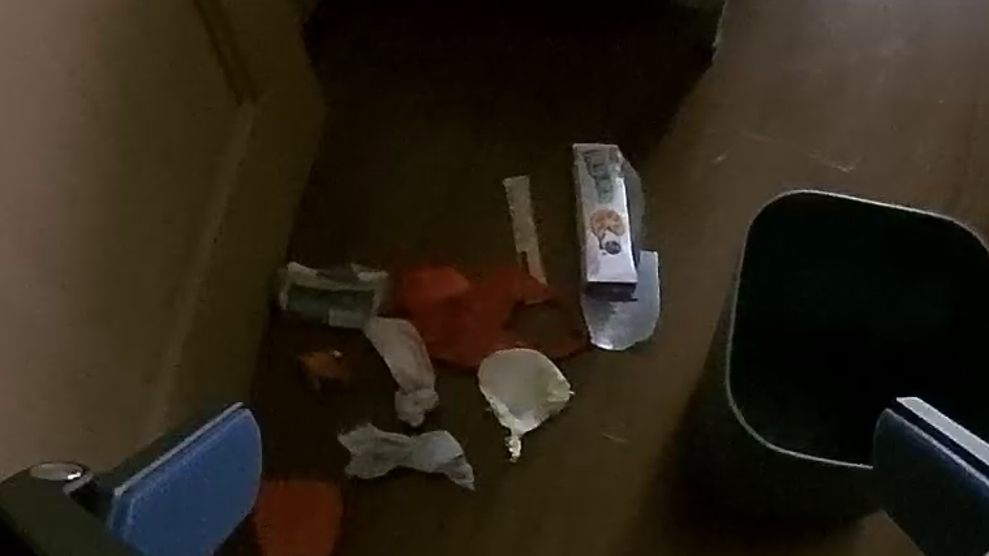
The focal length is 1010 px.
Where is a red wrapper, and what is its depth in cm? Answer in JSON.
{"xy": [482, 306], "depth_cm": 107.1}
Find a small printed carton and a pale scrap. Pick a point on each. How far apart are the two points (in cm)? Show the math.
Small printed carton: pixel (606, 215), depth ≈ 111.1 cm
Pale scrap: pixel (521, 384), depth ≈ 103.6 cm
Difference across the image ≈ 19.7 cm
Depth difference = 111.1 - 103.6 = 7.5 cm
Straight-line distance = sqrt(difference across the image^2 + depth difference^2) = sqrt(19.7^2 + 7.5^2) = 21.1 cm
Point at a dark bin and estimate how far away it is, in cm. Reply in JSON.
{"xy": [749, 456], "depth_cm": 80.6}
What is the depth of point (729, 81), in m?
1.215
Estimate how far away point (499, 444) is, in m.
1.005
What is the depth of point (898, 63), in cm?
124.1
